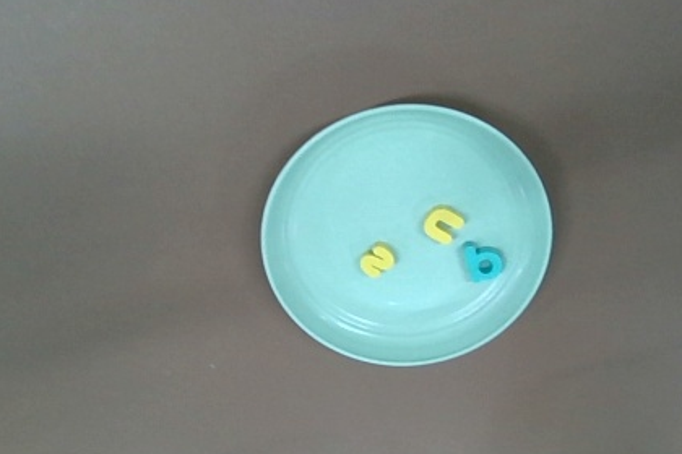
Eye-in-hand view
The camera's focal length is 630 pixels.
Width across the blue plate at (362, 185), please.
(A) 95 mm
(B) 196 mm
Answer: (B) 196 mm
